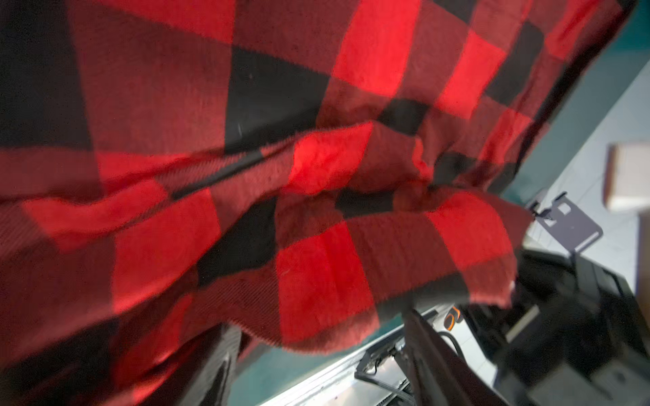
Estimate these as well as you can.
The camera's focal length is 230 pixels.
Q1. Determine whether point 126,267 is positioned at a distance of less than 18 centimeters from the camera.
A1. Yep

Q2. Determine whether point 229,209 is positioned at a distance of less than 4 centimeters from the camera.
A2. Nope

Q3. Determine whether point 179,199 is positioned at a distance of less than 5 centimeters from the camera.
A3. Nope

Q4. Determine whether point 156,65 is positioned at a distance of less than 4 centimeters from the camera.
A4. Nope

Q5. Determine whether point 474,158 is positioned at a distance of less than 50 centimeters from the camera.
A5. Yep

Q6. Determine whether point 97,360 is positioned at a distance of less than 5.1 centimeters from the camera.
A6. Nope

